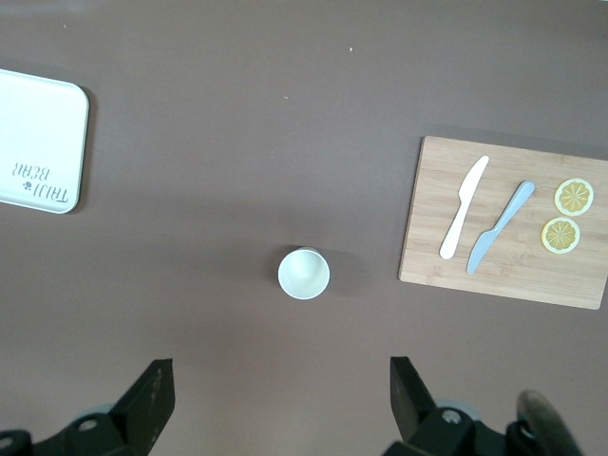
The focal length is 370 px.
Depth comparison of the surface at <471, 66> and the surface at <111, 319>: the farther is the surface at <111, 319>.
The surface at <349, 246> has a depth from the camera of 62 cm.
The range from the camera to the wooden cutting board near <437, 189> is 59 cm.
